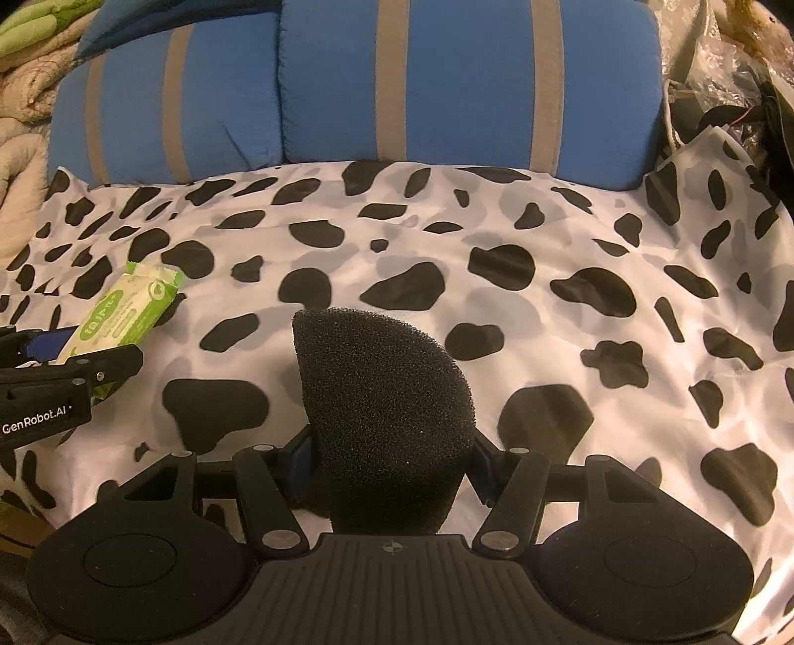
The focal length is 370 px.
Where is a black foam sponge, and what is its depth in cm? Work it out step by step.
Position in the image: (387, 399)
Edges: (314, 430), (473, 405)
Span in the image = sqrt((473 - 314)^2 + (430 - 405)^2) = 161 px
Real span: about 5.4 cm
Depth = focal length * real span / span in the image = 370 * 5.4 / 161 = 12.4 cm
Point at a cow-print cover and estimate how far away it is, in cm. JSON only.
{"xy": [624, 325], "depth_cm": 29.1}
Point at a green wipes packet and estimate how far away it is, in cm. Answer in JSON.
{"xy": [130, 307], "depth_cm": 18.3}
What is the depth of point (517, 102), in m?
0.407
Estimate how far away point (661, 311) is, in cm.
29.8
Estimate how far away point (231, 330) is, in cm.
33.6
